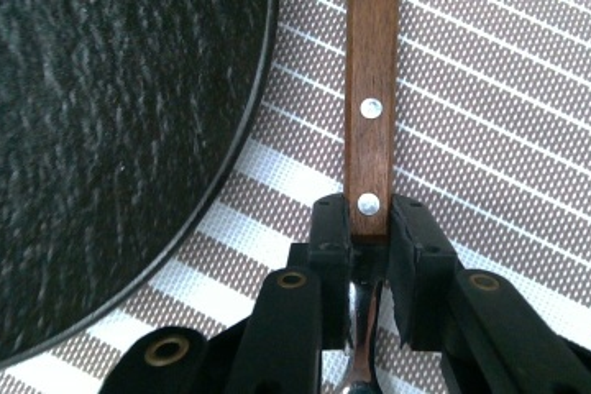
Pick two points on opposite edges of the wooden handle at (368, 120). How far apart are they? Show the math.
Actual size ≈ 1.2 cm
Edge pixels: (344, 120), (392, 121)
Apparent size = √((392 − 344)² + (121 − 120)²) = 48 px
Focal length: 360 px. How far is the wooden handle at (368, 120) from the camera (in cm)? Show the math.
Distance = focal length × actual size ÷ apparent size = 360 × 1.2 ÷ 48 = 9.0 cm
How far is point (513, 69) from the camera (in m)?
0.117
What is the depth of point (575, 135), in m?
0.115
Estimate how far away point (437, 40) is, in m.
0.118
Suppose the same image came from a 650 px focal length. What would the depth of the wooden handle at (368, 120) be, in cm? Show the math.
Distance = focal length × actual size ÷ apparent size = 650 × 1.2 ÷ 48 = 16.2 cm
